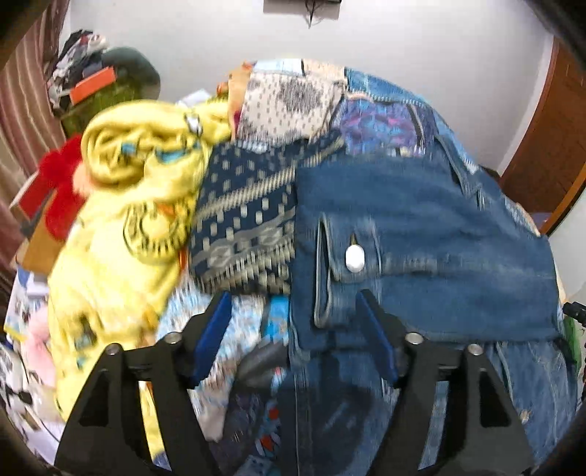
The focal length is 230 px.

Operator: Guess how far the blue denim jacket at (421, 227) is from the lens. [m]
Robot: 0.208 meters.
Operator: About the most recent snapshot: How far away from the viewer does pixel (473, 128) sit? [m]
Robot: 1.250 meters.
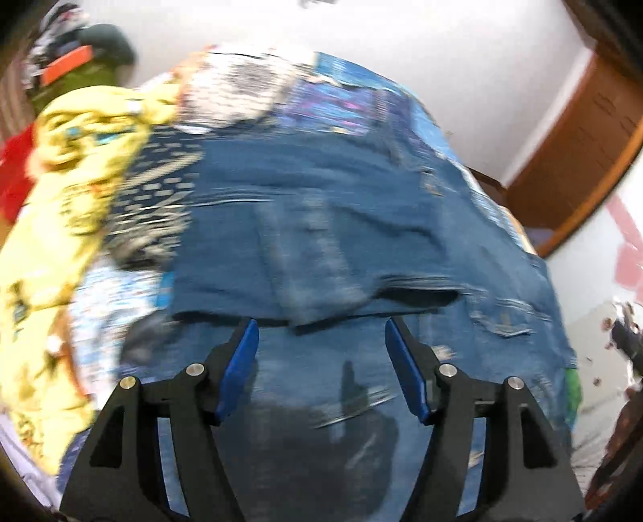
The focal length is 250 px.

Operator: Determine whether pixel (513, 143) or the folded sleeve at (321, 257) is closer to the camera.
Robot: The folded sleeve at (321, 257).
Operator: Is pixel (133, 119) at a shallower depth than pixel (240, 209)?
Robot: No.
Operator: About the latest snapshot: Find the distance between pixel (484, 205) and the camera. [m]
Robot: 0.433 meters.
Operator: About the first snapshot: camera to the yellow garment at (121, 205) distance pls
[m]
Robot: 0.235 meters.
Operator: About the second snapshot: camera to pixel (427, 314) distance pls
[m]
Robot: 0.223 meters.
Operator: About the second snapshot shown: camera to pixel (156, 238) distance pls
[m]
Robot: 0.205 meters.
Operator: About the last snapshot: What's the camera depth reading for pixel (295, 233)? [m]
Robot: 0.195 meters.
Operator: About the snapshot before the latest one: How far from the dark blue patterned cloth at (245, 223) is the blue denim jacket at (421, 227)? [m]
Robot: 0.186 meters.
